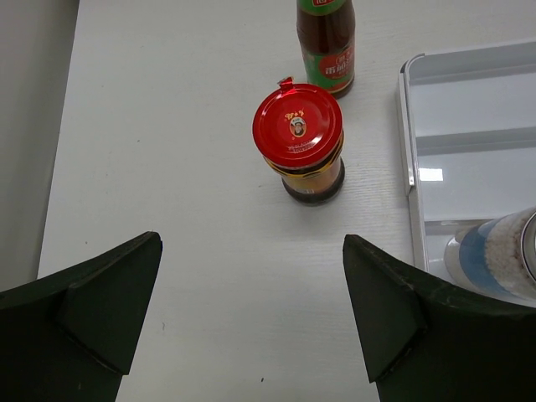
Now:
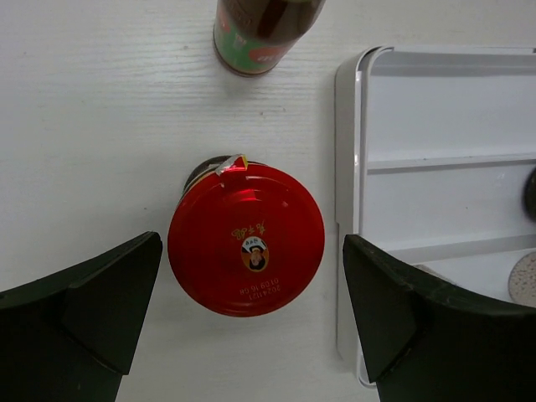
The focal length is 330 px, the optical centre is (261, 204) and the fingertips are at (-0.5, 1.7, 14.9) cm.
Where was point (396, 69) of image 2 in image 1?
[434, 79]
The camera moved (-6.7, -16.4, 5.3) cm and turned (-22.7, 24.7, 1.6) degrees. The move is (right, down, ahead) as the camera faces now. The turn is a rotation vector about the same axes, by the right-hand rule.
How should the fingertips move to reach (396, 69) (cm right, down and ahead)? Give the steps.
Same point in image 1: (434, 79)
Lens distortion: small
With the camera's turn undone = (434, 79) rotated by (22.7, -24.7, -1.6) degrees = (293, -80)
Parallax in y = -80 - 69 = -149 px
Pixels from centre = -80 - 204 = -284 px
Depth = (focal length * move down - pixels from centre * move ahead) / parallax = (330 * (-16.4) - (-284) * 5.3) / (-149) = (-5412 - (-1505.2)) / (-149) = -3906.8 / (-149) = 26.2 cm
Right of the camera = (x - centre x) * depth / focal length = (396 - 261) * 26.2 / 330 = 10.7 cm
Down from the camera = (y - centre y) * depth / focal length = (69 - 204) * 26.2 / 330 = -10.7 cm
Offset = (right, down, depth) - fingertips = (10.7, -10.7, 26.2) - (-0.5, 1.7, 14.9) = (11.2, -12.4, 11.3) cm
Is that point where the fingertips would close? no
